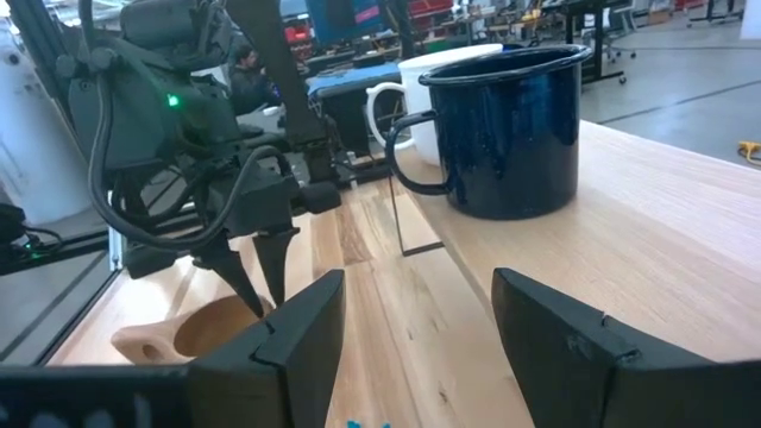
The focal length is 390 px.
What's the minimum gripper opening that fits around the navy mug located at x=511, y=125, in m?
Somewhere near 0.105 meters.
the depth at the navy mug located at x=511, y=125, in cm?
The camera is 21.2 centimeters from the navy mug located at x=511, y=125.
